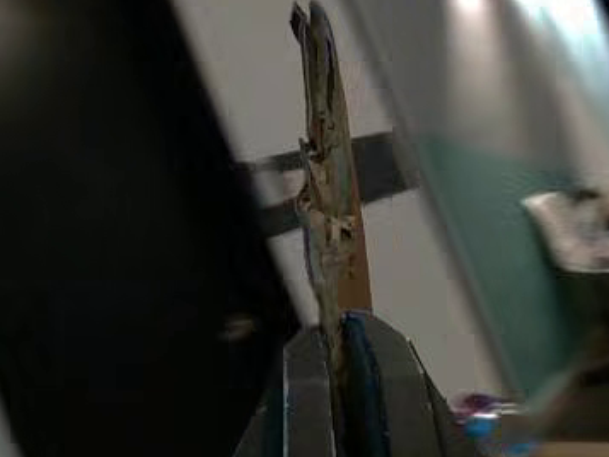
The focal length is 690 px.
Q: which one is more distant the thin wooden strip at (330,166) or the spot at (311,372)
Reply in plain English.
A: As for the thin wooden strip at (330,166) and the spot at (311,372), the farther away is the thin wooden strip at (330,166).
Q: Does the spot at (277,427) lie beyond 18 cm of the camera?
A: nope
Q: Of the spot at (323,241) and the spot at (268,420), which lies nearer to the camera? Reply in plain English.
A: Looking at the spot at (323,241) and the spot at (268,420), what sits nearer the lens is the spot at (268,420).
Q: So how far away from us is the spot at (352,251) in this picture (cm)? Reply in plain English.
A: The camera's distance to the spot at (352,251) comes out to 11.3 cm.
Q: How far would I have to move to get from the spot at (352,251) to the thin wooden strip at (330,166) in a straight line (cm)? Reply in plain English.
A: The thin wooden strip at (330,166) lies at a distance from the spot at (352,251) of about 1.5 cm.
Q: From this vantage point, how far off is the spot at (376,347) (cm)? Reply in plain English.
A: Seen from the camera, the spot at (376,347) lies at a depth of 9.0 cm.
Q: Could you estimate how far the spot at (335,224) is from the camera (cm)? Reply in plain English.
A: The estimated depth of the spot at (335,224) from the camera is 11.1 cm.
